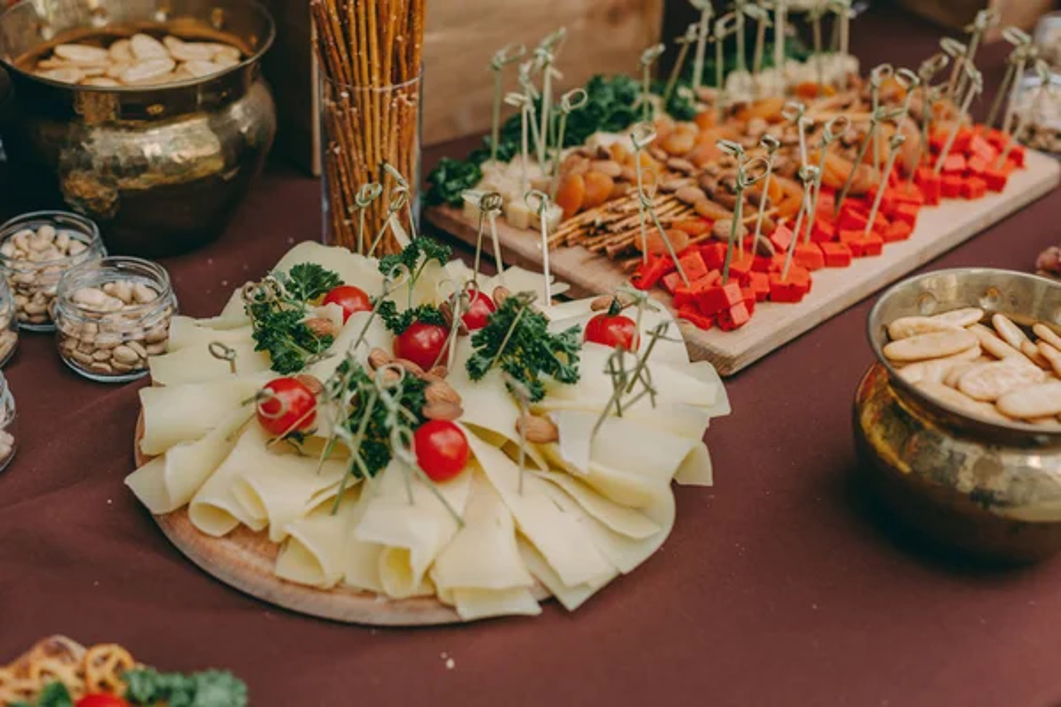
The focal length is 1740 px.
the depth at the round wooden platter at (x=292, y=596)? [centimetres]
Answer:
88.8 centimetres
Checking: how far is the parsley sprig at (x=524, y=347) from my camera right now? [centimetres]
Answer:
94.9 centimetres
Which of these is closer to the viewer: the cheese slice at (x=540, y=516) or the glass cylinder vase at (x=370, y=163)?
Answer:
the cheese slice
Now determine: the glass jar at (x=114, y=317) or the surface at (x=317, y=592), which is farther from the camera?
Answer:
the glass jar at (x=114, y=317)
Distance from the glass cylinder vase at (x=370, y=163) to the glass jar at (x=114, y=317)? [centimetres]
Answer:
19.8 centimetres
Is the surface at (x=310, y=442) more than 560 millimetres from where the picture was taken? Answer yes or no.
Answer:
yes
